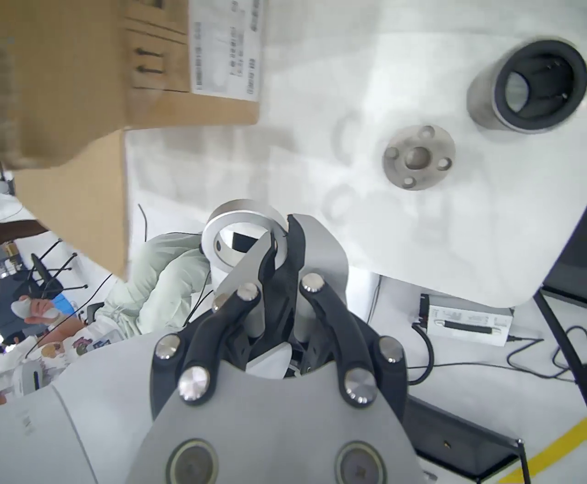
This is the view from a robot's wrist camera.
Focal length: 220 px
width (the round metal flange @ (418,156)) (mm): 58
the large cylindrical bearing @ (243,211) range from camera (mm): 115
